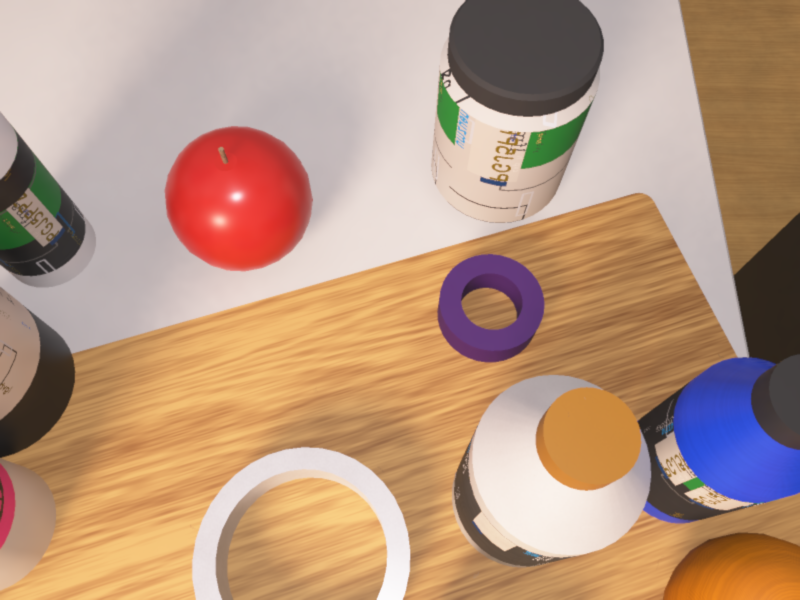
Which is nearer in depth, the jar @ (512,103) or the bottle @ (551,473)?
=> bottle
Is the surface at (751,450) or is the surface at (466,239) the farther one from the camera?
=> surface at (466,239)
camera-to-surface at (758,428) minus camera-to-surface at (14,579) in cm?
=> -7.9
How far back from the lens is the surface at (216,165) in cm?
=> 33.7
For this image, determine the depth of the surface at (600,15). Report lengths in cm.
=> 46.9
